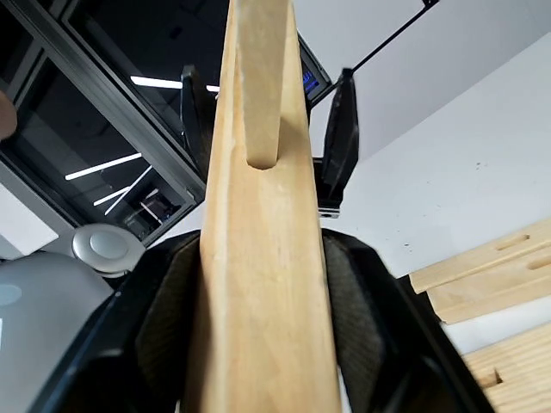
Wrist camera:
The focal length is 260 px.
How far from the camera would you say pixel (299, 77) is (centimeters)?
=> Maybe 12.4 centimeters.
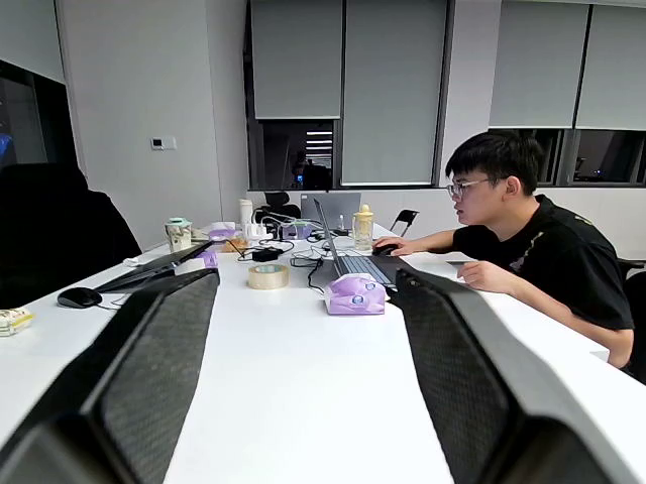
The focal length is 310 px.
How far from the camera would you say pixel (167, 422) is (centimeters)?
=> Maybe 6.8 centimeters.
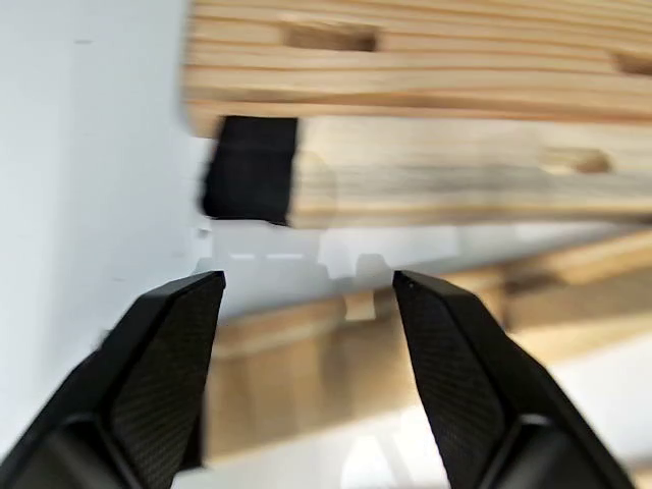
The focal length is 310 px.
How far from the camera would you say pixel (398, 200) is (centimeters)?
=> Maybe 11.4 centimeters.
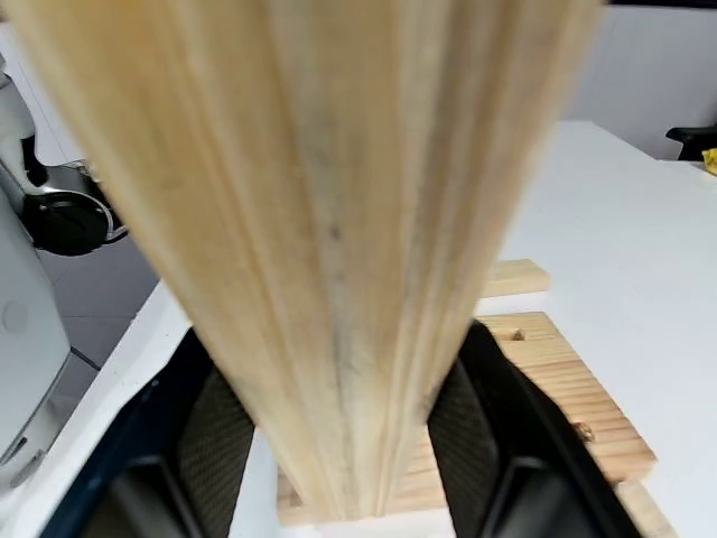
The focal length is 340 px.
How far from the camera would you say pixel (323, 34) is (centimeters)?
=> Maybe 3.2 centimeters.
